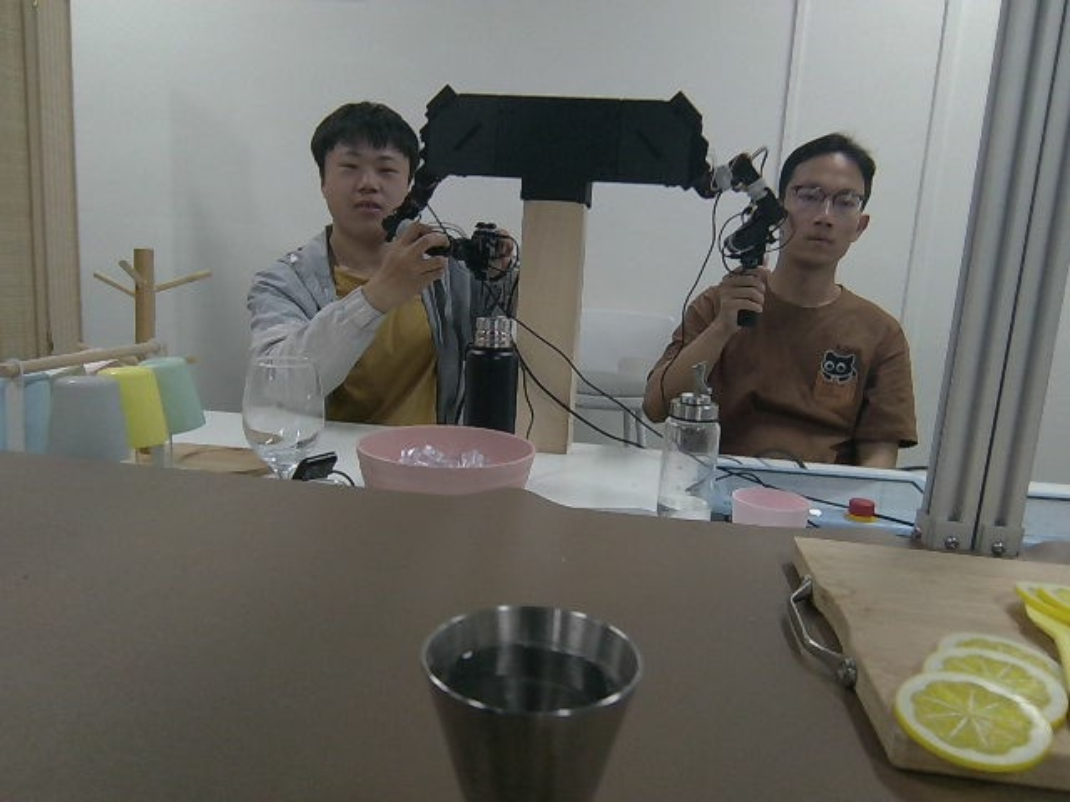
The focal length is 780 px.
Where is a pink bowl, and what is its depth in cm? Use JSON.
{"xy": [377, 463], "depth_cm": 78.0}
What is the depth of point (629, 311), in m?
2.52
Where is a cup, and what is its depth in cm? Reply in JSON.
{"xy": [756, 505], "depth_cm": 74.8}
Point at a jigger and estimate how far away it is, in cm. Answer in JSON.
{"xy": [532, 684], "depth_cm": 18.7}
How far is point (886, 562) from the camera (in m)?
0.51
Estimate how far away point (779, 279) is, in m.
1.52
